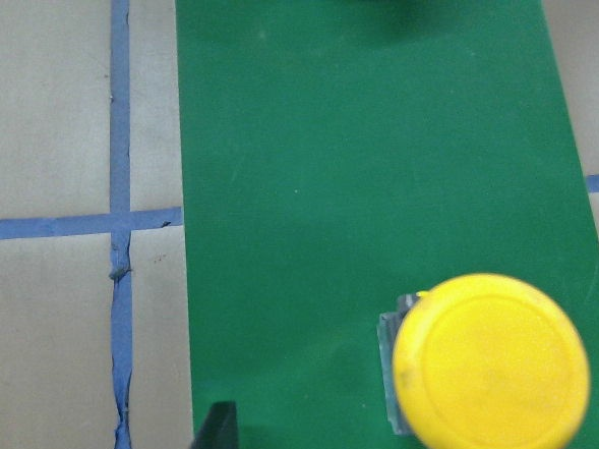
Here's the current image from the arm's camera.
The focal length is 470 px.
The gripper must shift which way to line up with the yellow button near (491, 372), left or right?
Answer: Going by the photo, right.
